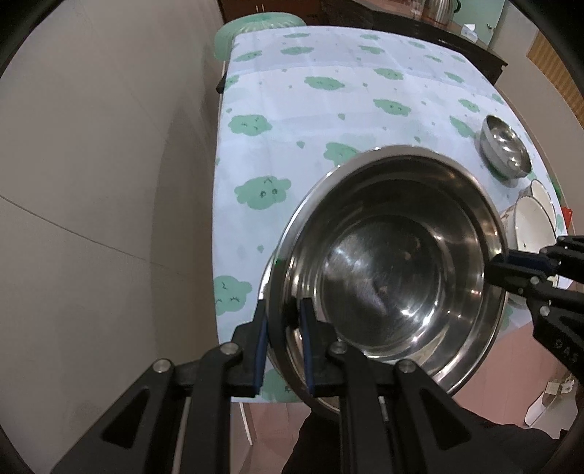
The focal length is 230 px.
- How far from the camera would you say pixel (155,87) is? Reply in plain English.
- The depth is 0.468 meters.
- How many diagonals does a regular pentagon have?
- A regular pentagon has five diagonals.
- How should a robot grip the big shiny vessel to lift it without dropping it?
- Firmly by the rim, kept level
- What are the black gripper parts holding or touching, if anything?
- They are at the rim of the large metal bowl.
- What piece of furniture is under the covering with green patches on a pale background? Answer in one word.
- Table
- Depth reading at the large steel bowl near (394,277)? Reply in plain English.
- 0.159 meters.
